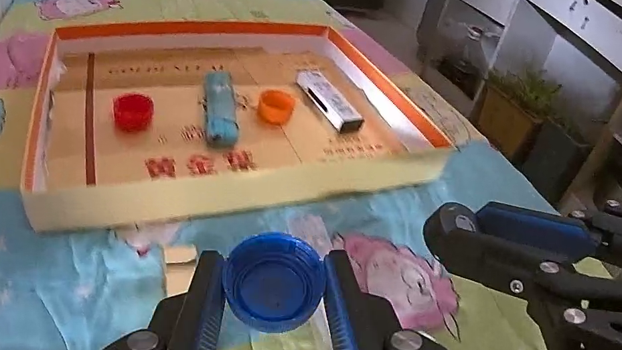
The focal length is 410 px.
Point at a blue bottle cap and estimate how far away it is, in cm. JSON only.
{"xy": [274, 275], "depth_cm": 12.6}
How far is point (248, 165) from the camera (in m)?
0.287
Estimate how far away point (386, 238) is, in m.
0.259
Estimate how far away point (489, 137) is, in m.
1.375
